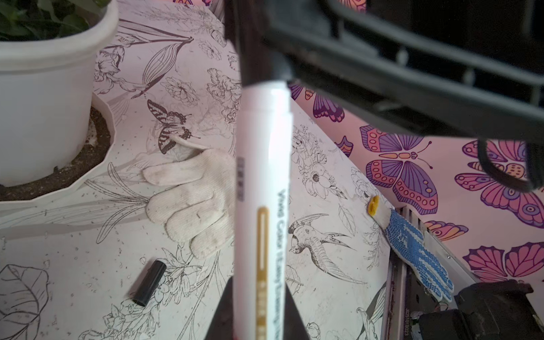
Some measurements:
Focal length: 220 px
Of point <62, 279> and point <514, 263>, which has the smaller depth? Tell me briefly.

Point <62, 279>.

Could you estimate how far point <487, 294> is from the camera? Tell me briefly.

30.4 cm, roughly.

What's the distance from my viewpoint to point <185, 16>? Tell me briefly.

About 50.4 cm.

